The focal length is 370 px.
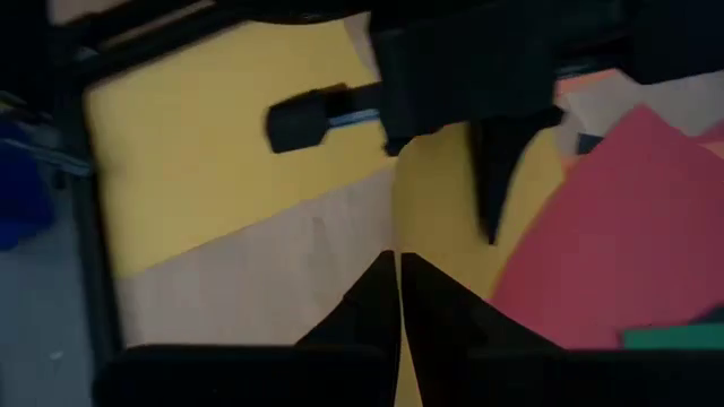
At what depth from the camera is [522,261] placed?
1.045 ft

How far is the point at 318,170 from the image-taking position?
363mm

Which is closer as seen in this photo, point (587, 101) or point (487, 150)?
point (487, 150)

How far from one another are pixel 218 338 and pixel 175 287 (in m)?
0.066

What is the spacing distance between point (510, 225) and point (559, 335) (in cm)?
9.8

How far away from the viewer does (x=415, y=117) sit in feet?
0.379

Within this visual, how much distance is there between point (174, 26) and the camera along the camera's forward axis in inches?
16.20

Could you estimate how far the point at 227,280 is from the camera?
0.344 meters

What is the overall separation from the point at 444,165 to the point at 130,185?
13.88 inches

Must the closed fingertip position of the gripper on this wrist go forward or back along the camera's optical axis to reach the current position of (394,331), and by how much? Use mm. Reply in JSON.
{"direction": "back", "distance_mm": 46}

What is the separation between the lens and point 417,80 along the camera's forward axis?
110 millimetres

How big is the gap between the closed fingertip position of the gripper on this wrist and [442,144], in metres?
0.080

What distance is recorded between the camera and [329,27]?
40.4 cm

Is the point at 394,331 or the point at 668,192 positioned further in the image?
the point at 668,192

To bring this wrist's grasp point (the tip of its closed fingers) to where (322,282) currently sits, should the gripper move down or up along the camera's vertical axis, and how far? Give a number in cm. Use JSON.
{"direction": "down", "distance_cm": 4.9}

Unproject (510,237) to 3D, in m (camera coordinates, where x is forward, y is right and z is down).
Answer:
(0.325, 0.129, 0.027)

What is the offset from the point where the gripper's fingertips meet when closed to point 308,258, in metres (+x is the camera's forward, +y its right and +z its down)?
(0.232, -0.063, 0.028)

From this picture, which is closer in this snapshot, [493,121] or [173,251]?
[493,121]

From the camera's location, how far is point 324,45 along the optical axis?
0.399 meters

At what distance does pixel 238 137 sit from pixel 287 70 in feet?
0.298

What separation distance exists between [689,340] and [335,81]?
1.274ft

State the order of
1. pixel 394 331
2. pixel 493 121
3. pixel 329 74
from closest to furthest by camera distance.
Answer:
1. pixel 394 331
2. pixel 493 121
3. pixel 329 74

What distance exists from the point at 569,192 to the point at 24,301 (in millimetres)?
1544

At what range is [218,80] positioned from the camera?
0.404 metres

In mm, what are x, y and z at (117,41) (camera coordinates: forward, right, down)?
(419, -287, -192)

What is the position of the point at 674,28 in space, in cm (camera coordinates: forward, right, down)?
(12.8, 11.0, -6.3)

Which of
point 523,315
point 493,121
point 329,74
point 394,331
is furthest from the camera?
point 329,74
